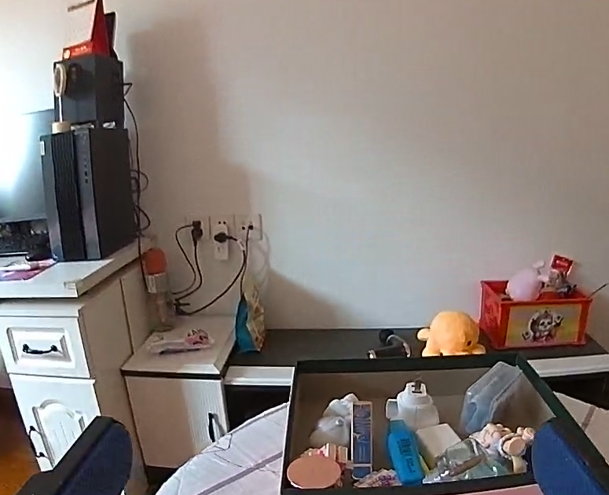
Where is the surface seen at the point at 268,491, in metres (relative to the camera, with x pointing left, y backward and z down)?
(0.035, -0.405, 0.223)

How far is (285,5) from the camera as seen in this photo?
4.648 feet

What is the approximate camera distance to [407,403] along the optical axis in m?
0.467

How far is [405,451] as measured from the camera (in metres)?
0.399

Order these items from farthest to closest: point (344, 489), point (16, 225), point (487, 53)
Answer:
point (16, 225) → point (487, 53) → point (344, 489)

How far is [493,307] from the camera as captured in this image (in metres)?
1.425

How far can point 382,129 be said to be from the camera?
147.3 centimetres

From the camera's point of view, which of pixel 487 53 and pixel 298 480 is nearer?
pixel 298 480

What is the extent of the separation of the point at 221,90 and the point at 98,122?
40.9cm

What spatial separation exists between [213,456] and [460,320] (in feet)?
3.294

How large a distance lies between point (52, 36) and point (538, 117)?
67.60 inches

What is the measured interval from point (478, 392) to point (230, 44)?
1343 millimetres

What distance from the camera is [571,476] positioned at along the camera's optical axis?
82 millimetres

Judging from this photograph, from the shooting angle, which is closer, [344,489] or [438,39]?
[344,489]

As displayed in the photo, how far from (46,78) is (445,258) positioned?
1536 mm

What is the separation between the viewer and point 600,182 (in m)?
1.453

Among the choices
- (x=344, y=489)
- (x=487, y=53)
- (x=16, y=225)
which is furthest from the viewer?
(x=16, y=225)

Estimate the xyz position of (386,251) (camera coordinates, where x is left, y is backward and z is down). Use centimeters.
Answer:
(-26.1, -154.0, 1.0)

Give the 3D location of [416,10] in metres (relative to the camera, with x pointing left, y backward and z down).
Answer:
(-0.350, -1.397, -0.768)

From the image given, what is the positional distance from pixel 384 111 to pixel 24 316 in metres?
1.192

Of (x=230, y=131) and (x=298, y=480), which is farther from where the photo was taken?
(x=230, y=131)

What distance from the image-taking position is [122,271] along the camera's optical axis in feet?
4.370

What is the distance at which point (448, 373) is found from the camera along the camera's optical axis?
0.553 metres
